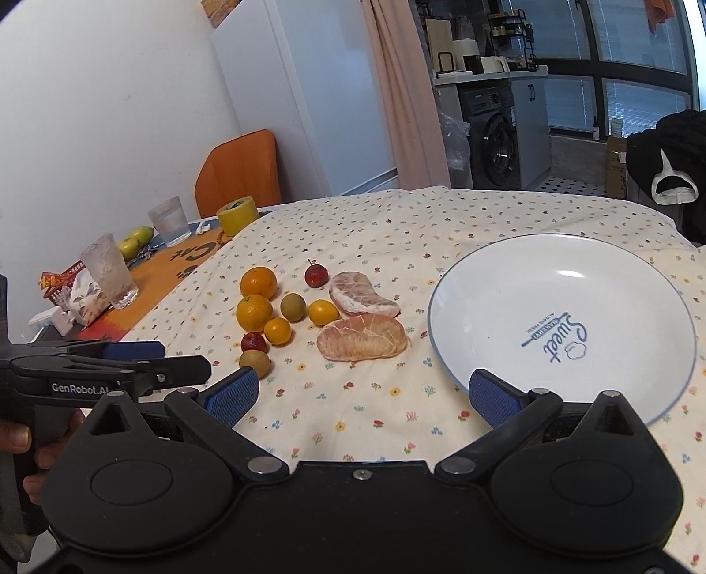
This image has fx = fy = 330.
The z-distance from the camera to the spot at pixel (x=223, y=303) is 39 cm.
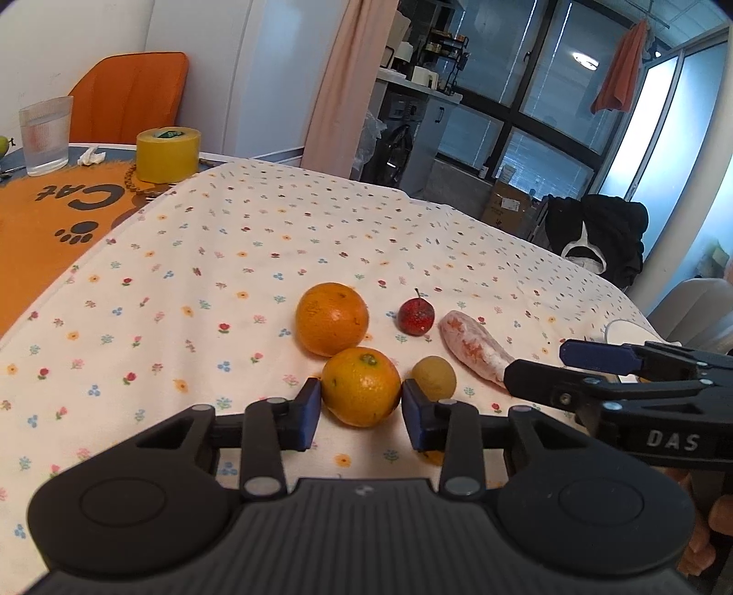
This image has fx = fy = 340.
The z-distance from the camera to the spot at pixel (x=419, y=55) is 212 cm.
